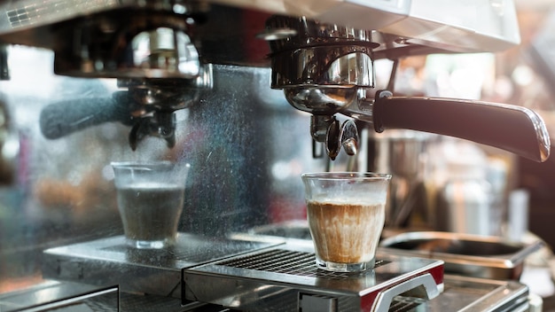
So is the glass of layered coffee at [346, 218] further from the camera than 1.6 meters, would you say? Reply YES or NO.
NO.
If I drew a straight line from the portafilter handle at [465, 122] to the metal grate at [285, 263], how long would it be?
0.188 meters.
Work out how far the metal grate at [285, 263] is from the camera's viewpoint.
0.820 meters.
